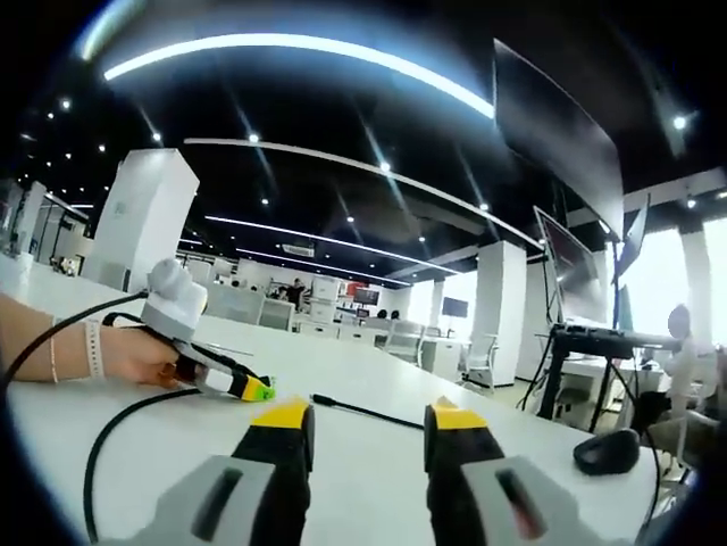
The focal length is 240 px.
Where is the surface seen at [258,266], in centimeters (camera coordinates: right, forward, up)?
(-252.8, 518.8, 55.2)

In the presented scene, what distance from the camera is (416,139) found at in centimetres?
238.7

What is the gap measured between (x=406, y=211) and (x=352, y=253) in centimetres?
197.2

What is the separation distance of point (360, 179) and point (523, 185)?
7.859 feet

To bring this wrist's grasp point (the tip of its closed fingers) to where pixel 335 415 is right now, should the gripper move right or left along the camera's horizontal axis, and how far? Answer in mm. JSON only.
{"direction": "left", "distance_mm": 49}

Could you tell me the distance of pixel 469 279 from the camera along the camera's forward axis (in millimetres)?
5959

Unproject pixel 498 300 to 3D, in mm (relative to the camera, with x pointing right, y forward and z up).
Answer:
(2241, 3658, -179)

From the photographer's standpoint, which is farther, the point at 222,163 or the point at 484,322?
the point at 484,322

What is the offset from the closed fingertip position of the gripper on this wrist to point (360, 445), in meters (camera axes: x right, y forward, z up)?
(-0.017, 0.069, -0.094)

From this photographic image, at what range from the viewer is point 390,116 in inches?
82.55

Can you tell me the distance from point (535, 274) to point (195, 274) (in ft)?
19.801

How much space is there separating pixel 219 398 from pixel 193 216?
242.22 inches

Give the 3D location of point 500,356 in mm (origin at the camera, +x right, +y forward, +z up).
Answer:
(2252, 3487, -1115)

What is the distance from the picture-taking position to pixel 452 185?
3.115 m

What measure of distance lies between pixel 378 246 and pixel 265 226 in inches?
103.39

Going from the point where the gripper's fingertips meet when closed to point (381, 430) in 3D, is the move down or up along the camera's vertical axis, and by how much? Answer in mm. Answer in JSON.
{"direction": "down", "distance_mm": 102}

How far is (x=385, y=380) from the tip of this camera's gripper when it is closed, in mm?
383

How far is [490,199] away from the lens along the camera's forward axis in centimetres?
315.5

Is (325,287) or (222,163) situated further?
(222,163)

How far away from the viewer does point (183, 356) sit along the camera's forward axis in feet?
0.627

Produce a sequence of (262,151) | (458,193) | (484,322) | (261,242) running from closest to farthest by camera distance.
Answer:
1. (262,151)
2. (458,193)
3. (484,322)
4. (261,242)

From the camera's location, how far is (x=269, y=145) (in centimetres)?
227.5

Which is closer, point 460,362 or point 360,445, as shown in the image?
point 360,445

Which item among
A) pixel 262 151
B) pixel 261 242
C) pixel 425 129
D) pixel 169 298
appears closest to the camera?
pixel 169 298

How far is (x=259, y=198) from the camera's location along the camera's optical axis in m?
4.094

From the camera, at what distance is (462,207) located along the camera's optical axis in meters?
3.558

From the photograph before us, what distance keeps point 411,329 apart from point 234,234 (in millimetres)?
4882
